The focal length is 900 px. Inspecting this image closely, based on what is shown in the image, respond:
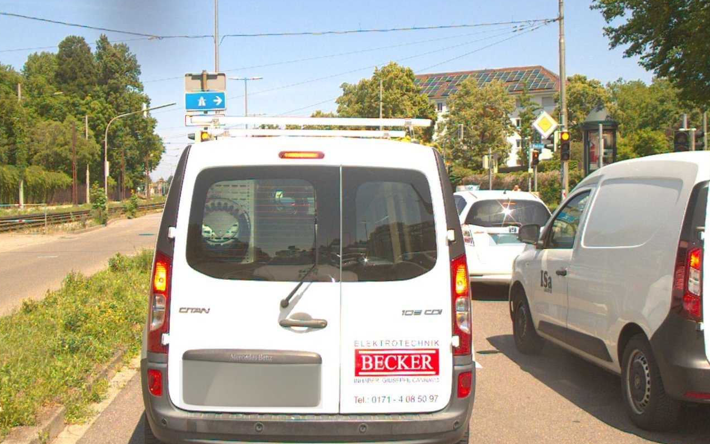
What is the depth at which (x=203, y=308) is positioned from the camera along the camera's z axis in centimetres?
436

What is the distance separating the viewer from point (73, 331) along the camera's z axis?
8264 millimetres

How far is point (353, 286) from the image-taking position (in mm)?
4423

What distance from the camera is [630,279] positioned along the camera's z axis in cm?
637

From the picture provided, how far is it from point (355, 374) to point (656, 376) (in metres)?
2.57

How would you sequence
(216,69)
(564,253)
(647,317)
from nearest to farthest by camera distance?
(647,317), (564,253), (216,69)

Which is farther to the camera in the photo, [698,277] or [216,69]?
[216,69]

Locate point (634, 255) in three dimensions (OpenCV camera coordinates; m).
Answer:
(1.92, 0.22, 6.34)

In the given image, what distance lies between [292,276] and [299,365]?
41 centimetres

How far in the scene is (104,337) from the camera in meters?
7.81

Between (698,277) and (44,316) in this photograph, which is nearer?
(698,277)

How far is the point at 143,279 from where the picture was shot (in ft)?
41.3

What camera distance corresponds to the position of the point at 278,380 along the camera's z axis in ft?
14.0

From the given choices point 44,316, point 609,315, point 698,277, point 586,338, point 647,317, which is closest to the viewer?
point 698,277

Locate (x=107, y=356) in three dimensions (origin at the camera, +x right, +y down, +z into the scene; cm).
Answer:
(-203, 105, 730)

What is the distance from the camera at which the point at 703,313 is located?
551 centimetres

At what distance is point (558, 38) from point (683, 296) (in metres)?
36.9

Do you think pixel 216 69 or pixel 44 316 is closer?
pixel 44 316

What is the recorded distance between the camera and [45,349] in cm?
712

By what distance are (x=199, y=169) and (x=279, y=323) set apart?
831 mm

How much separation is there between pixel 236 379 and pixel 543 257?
4717mm

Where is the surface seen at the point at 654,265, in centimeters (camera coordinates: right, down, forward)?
(197, 27, 606)

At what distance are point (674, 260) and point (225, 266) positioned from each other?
298 cm
